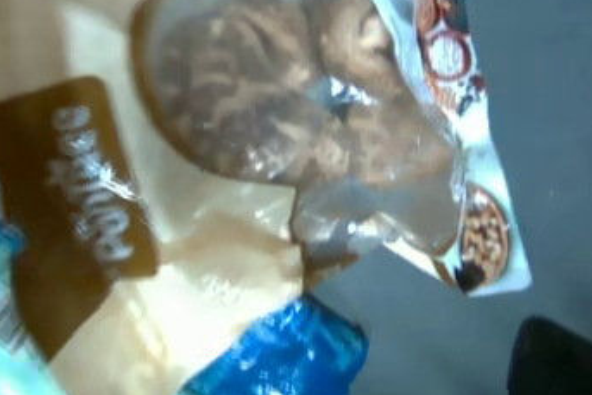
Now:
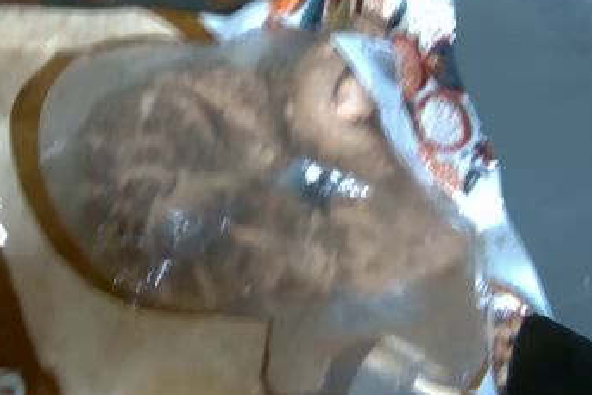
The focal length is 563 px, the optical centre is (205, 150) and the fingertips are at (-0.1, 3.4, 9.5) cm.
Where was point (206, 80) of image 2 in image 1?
[262, 12]
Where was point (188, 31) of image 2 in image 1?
out of view
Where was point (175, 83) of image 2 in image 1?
[237, 13]
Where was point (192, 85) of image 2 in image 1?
[251, 15]
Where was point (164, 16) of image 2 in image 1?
out of view
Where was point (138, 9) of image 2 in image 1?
out of view
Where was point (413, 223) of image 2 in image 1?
[412, 133]
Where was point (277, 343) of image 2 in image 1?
[301, 205]
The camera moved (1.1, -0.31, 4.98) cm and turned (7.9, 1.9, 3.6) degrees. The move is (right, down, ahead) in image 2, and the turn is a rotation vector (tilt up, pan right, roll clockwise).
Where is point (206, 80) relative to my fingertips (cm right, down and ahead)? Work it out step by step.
Match in image 1: (262, 12)
Lens distortion: small
Corrected for the turn = (262, 12) rotated by (-7.9, -1.9, -3.6) degrees = (236, 90)
Parallax in x = 236 - 206 = 30 px
Pixels from centre = 236 - 205 = 31 px
Depth = (focal length * move right - pixels from centre * move ahead) / parallax = (563 * 1.1 - 31 * 4.98) / 30 = (619.3 - 154.38) / 30 = 464.92 / 30 = 15.5 cm
Right of the camera = (x - centre x) * depth / focal length = (206 - 205) * 15.5 / 563 = 0.0 cm
Down from the camera = (y - centre y) * depth / focal length = (80 - 150) * 15.5 / 563 = -1.9 cm
Offset = (right, down, depth) - fingertips = (0.0, -1.9, 15.5) - (-0.1, 3.4, 9.5) = (0.1, -5.3, 6.0) cm
Between the fingers? no
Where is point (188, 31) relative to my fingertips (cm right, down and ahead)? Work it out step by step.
Match in image 1: out of view, so can't triangulate
Depth by eye ~ 15.8 cm
Right of the camera = (x - centre x) * depth / focal length = (188 - 205) * 15.8 / 563 = -0.5 cm
Down from the camera = (y - centre y) * depth / focal length = (31 - 150) * 15.8 / 563 = -3.3 cm
Offset = (right, down, depth) - fingertips = (-0.5, -3.3, 15.8) - (-0.1, 3.4, 9.5) = (-0.4, -6.7, 6.3) cm
Between the fingers? no
